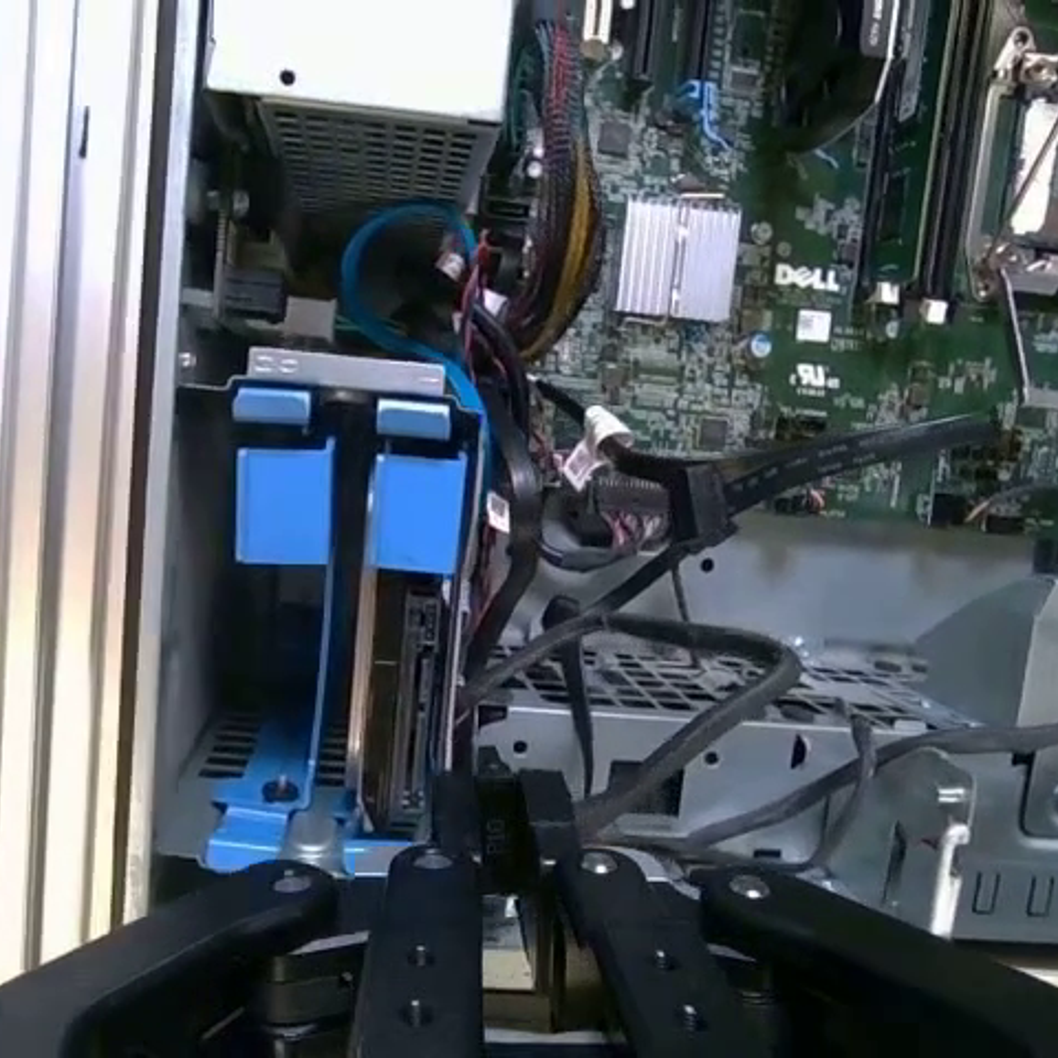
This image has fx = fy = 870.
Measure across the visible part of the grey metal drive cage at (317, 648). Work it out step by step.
Real size ~ 12.0 cm
Edge pixels: (307, 828), (334, 355)
Apparent size = sqrt((334 - 307)**2 + (828 - 355)**2) = 474 px
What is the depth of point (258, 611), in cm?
34.0
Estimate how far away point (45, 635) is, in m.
0.350
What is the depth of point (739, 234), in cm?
32.9
